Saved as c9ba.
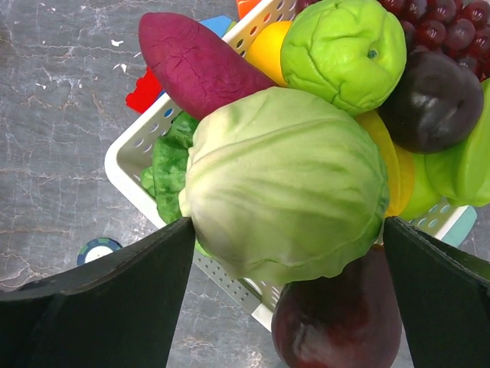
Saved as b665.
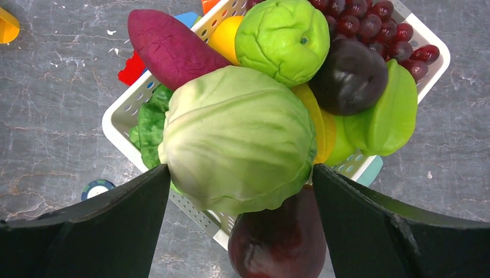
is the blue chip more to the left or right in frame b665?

Left.

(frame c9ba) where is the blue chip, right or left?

Left.

